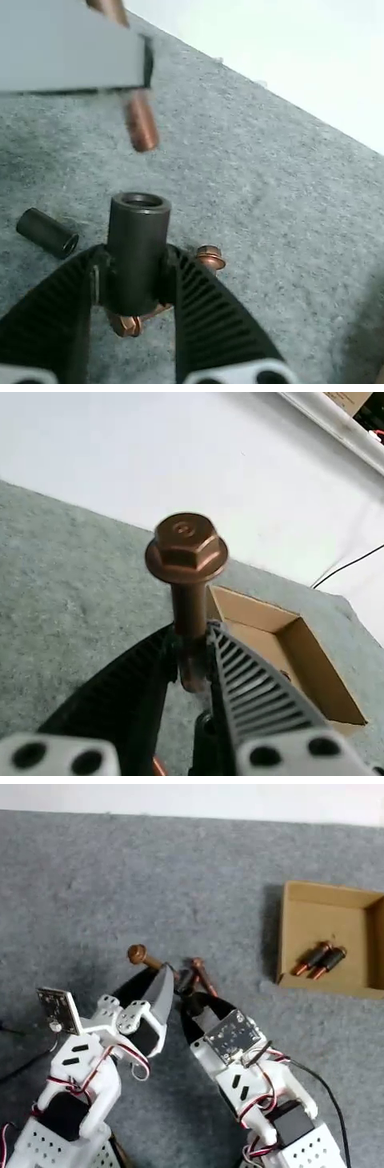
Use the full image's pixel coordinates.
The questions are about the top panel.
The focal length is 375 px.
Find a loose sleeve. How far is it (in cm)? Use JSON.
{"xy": [45, 232], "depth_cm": 22.0}
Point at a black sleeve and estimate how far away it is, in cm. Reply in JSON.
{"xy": [139, 235], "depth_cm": 11.5}
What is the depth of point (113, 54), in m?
0.10
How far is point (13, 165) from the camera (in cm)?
26.7
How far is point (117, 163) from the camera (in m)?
0.30
